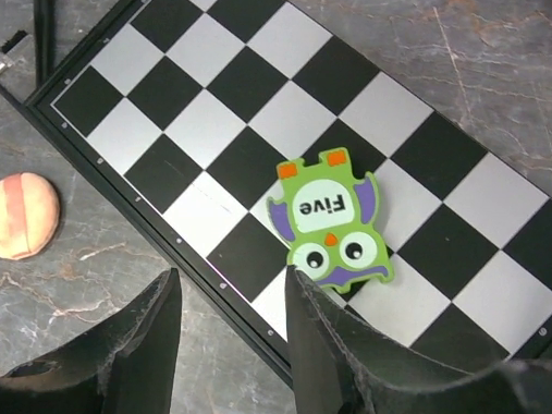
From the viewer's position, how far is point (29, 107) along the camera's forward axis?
28.9 centimetres

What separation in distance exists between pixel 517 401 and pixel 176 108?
10.43 inches

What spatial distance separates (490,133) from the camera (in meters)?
0.290

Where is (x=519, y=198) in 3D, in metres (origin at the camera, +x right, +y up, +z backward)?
(0.121, 0.004, -0.244)

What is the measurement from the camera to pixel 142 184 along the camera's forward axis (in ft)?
0.882

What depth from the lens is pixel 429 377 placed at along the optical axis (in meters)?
0.068

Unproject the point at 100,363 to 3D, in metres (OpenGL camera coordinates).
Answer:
(-0.029, -0.026, -0.074)

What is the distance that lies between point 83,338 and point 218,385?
0.670 ft

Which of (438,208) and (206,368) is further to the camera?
(206,368)

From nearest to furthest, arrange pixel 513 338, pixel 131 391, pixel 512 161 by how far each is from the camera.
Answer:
1. pixel 131 391
2. pixel 513 338
3. pixel 512 161

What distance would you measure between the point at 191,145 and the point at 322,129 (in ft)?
0.246

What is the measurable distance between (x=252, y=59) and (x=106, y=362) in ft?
0.763

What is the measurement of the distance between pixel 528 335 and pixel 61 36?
13.95 inches

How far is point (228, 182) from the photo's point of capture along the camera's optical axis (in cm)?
26.3

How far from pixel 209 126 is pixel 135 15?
0.305ft

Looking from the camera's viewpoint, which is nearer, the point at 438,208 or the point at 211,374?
the point at 438,208

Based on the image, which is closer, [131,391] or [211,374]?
[131,391]

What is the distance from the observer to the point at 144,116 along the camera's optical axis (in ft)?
0.913

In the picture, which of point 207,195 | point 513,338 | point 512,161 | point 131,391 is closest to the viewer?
point 131,391

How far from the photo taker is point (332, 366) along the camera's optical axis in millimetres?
75

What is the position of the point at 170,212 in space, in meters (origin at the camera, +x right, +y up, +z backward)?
(-0.060, -0.003, -0.263)

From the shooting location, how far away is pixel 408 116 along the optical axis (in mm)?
259

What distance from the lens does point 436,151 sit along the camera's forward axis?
25.3cm
